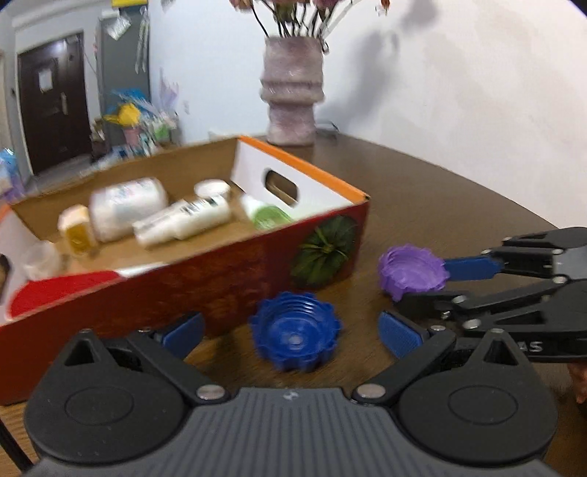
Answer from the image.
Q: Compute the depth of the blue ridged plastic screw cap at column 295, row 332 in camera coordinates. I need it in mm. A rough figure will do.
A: 163
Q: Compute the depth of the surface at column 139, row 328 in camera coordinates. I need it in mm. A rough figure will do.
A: 127
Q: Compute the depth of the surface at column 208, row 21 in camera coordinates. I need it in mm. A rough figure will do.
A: 1032
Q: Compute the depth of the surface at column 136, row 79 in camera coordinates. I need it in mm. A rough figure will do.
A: 2050
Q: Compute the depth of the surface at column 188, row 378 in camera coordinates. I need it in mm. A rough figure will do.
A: 64
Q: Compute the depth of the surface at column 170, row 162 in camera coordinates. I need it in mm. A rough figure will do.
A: 299
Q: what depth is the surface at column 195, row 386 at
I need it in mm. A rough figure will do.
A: 61
